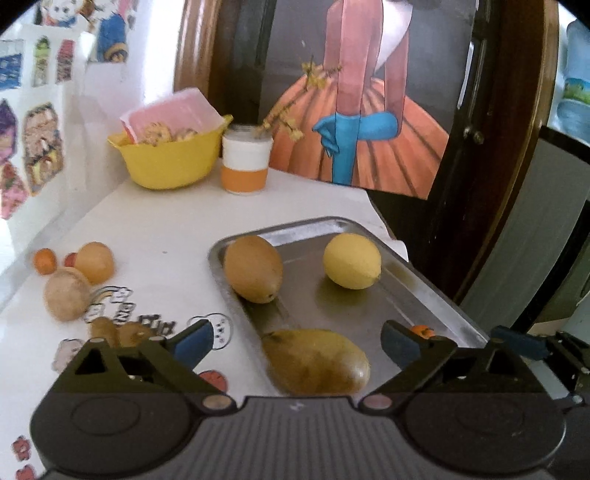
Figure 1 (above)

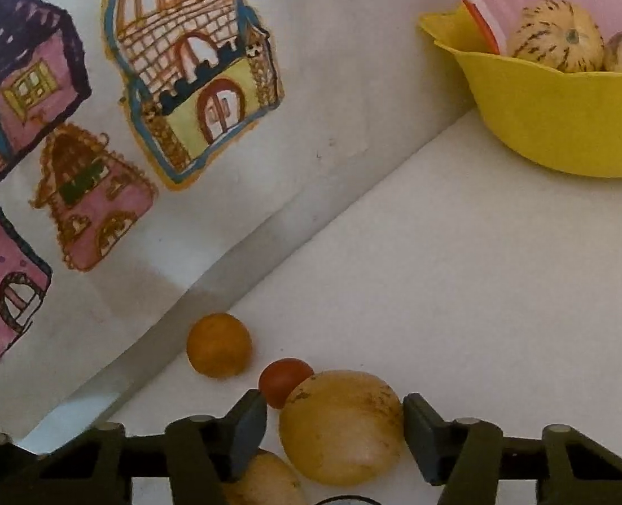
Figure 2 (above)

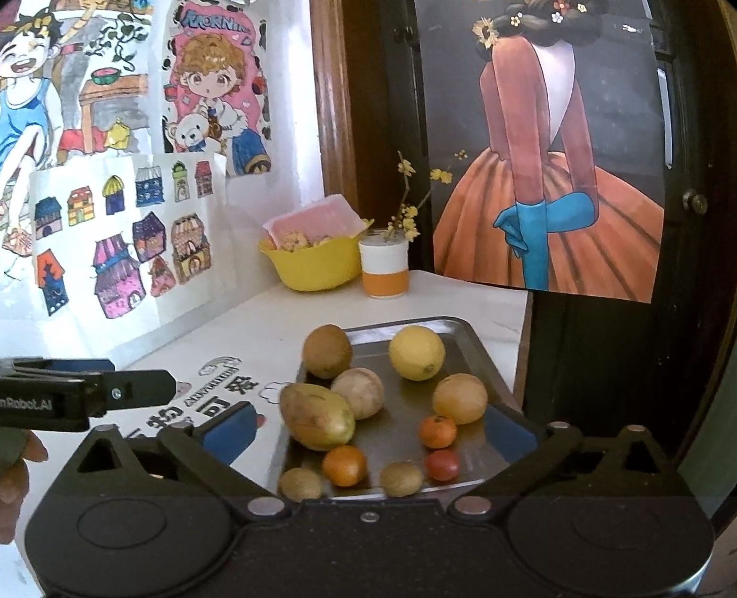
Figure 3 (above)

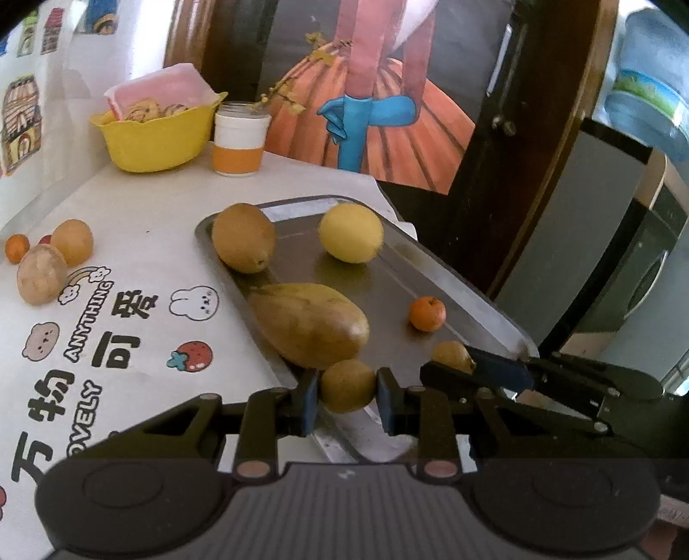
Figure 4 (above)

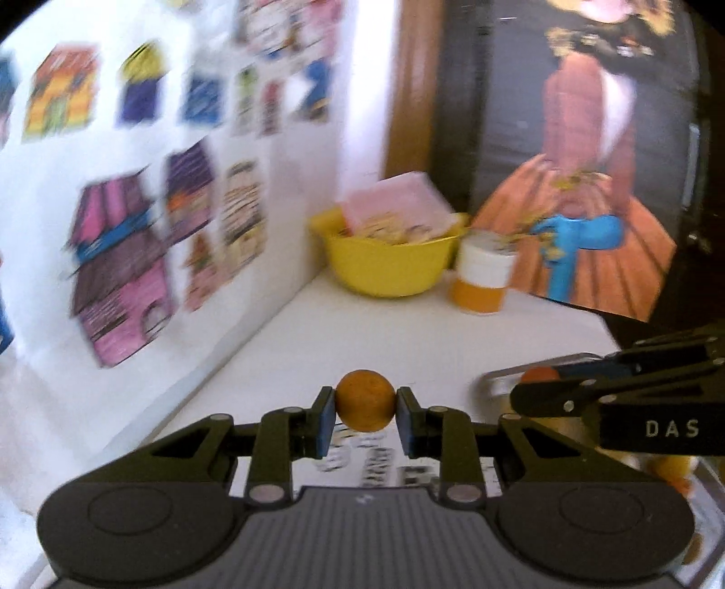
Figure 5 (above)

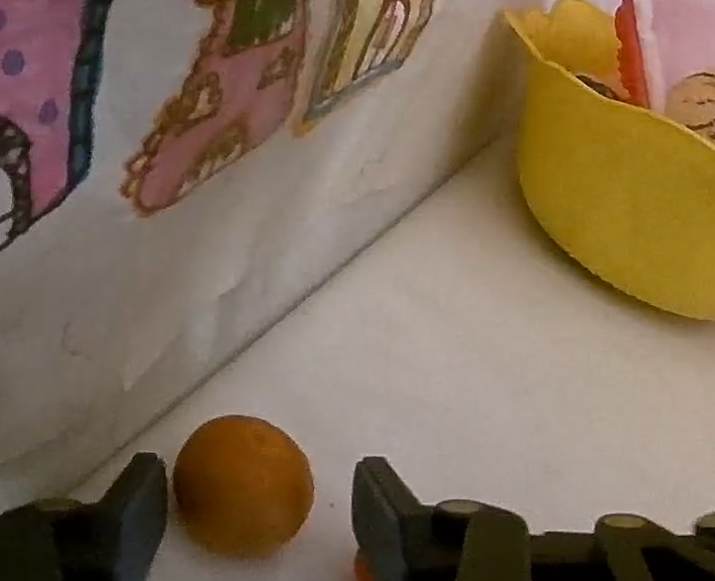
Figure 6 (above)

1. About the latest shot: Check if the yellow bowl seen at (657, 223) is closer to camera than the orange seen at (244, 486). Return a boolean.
false
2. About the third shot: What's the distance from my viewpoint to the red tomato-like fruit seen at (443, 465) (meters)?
0.227
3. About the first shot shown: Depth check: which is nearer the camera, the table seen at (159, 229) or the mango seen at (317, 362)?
mango
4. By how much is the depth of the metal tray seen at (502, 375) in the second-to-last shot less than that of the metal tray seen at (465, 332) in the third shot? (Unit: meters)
0.101
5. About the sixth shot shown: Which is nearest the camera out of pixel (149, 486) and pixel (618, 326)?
pixel (149, 486)
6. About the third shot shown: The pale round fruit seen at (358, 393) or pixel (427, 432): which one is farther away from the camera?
pale round fruit seen at (358, 393)
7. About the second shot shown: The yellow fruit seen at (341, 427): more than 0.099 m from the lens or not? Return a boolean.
true
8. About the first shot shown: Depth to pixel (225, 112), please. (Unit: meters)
0.683
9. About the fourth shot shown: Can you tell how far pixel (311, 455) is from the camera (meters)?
0.160
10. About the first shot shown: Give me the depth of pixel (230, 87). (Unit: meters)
0.641
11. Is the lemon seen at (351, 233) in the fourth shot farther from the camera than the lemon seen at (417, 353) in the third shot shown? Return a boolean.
false
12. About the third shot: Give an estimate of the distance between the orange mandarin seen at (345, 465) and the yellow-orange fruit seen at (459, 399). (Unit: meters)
0.108
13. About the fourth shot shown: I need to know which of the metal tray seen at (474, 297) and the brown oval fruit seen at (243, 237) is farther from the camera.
metal tray
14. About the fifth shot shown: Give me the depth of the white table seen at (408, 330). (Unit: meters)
0.403
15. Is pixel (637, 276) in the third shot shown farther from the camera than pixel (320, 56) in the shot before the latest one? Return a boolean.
true
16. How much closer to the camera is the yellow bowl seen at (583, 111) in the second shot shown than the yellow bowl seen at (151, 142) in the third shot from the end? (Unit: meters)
0.156
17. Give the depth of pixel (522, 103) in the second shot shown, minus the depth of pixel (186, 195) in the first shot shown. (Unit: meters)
-0.212
